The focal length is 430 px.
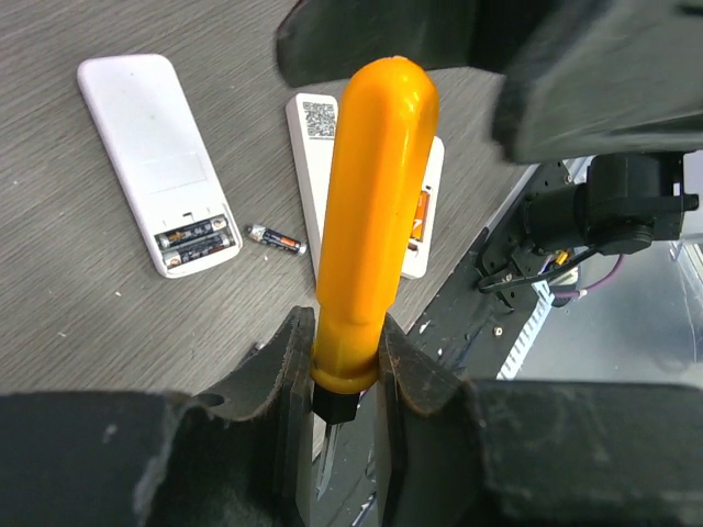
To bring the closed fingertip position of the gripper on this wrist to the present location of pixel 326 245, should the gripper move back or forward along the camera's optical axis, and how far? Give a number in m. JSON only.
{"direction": "back", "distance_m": 0.057}

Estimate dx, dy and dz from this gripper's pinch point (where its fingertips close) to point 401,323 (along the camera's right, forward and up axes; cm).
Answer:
(4.4, 21.1, -3.0)

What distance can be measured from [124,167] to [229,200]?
6.7 cm

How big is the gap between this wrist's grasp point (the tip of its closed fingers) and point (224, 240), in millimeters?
150

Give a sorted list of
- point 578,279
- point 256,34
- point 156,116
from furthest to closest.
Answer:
point 578,279
point 256,34
point 156,116

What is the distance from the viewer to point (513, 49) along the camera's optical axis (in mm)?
139

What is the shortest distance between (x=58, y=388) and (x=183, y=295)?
0.081 metres

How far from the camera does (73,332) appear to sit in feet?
0.769

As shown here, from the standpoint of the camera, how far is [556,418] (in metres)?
0.033

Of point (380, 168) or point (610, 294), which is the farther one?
point (610, 294)

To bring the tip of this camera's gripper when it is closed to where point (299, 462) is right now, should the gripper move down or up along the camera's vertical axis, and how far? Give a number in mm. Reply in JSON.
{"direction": "down", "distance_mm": 20}

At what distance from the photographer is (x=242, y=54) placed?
30.8 centimetres

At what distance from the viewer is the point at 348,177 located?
0.081 meters

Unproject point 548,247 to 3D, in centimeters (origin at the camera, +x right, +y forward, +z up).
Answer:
(20.0, 43.9, 1.9)

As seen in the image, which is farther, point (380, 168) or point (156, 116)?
point (156, 116)

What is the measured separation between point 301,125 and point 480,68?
0.178 m

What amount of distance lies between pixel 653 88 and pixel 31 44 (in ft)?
0.980

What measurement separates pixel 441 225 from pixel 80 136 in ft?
0.937

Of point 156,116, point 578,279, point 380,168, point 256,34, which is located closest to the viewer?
point 380,168

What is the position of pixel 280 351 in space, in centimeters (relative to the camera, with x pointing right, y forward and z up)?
(-1.7, 10.0, -2.0)

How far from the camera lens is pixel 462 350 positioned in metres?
0.395

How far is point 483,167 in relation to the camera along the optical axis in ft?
1.450

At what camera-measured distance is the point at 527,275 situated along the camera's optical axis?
0.441 metres

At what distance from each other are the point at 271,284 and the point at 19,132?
0.166m

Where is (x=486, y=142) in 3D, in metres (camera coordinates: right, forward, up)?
(0.139, 0.449, 0.129)

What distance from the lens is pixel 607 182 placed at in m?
0.360

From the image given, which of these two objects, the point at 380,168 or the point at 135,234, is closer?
the point at 380,168
